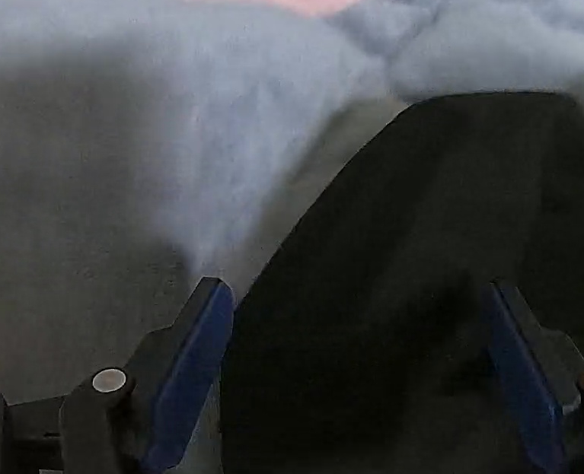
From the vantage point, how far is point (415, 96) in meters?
0.219

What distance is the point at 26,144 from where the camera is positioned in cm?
13.7

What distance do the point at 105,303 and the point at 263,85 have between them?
0.339 ft

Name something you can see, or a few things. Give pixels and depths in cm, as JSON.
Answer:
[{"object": "grey blanket", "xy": [143, 114], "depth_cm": 15.7}]

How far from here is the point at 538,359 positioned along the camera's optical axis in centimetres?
8.1

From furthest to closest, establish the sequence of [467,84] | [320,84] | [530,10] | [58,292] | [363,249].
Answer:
[530,10], [467,84], [320,84], [363,249], [58,292]

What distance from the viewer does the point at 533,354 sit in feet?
0.272

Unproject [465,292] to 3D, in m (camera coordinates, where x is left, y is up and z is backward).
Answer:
(-0.058, -0.020, -0.153)

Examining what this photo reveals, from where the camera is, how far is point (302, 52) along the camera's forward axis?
19.4 centimetres

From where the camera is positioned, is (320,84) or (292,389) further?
(320,84)

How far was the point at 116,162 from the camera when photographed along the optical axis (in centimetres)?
15.0

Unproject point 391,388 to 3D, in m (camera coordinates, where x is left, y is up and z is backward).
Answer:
(-0.032, -0.052, -0.151)

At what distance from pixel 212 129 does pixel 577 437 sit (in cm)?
14.9

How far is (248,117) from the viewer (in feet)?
0.579

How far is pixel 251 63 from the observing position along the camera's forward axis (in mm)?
181

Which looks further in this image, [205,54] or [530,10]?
[530,10]

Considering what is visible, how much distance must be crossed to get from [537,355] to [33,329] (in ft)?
0.451

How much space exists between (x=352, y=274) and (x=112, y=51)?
0.117 metres
